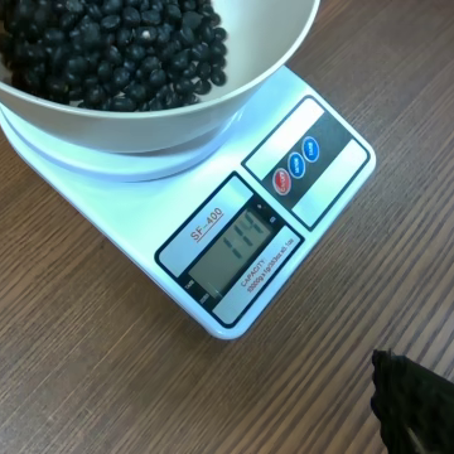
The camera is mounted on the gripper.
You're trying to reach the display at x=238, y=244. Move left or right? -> Right.
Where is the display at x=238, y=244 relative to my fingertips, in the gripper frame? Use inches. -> 1.0 inches to the right, 1.3 inches down, 4.9 inches forward.
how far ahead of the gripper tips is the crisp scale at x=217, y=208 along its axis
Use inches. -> 5.3 inches.
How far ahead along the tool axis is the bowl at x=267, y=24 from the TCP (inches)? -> 6.2 inches.
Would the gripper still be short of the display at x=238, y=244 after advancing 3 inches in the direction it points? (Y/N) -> Y.
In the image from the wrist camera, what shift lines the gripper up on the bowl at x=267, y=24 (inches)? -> 1.5 inches to the right, 2.9 inches up.
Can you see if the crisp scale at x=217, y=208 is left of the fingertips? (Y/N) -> N.
